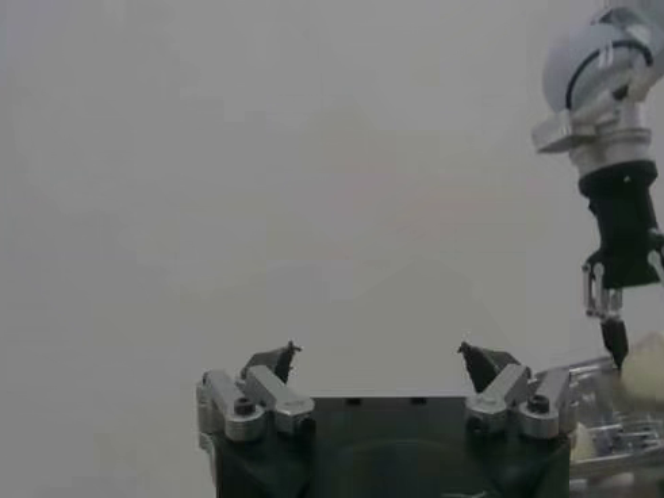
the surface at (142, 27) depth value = 25.9 inches
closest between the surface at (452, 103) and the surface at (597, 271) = the surface at (597, 271)
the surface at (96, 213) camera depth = 25.3 inches
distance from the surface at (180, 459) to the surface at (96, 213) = 14.4 inches
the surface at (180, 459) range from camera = 24.9 inches
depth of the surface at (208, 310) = 25.7 inches
